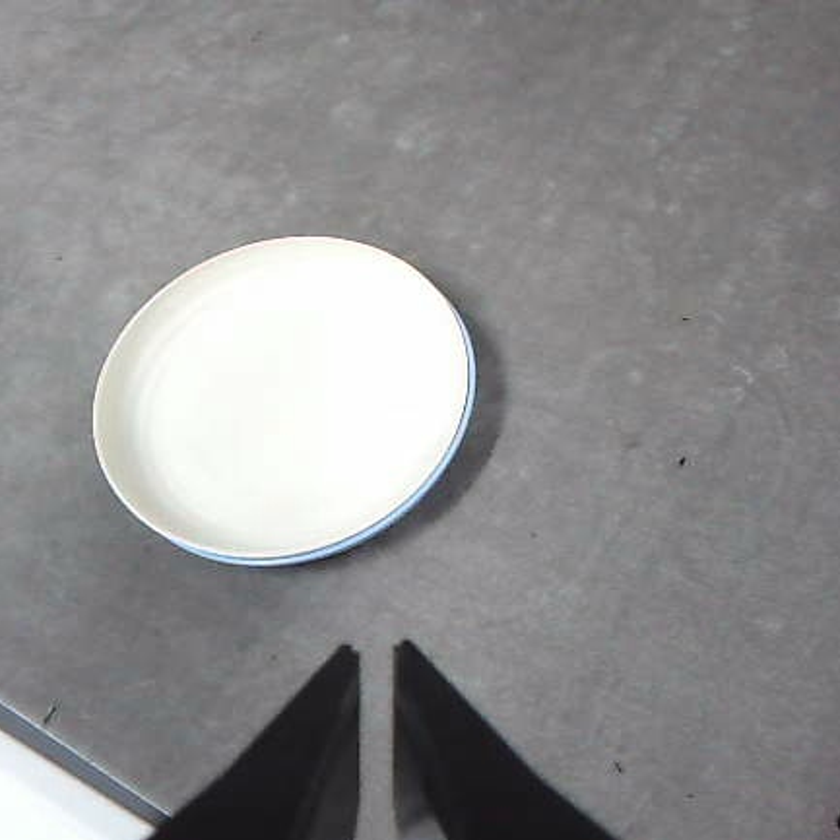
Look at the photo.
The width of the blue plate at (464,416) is 20.3 cm.
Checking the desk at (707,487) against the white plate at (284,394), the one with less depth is the desk.
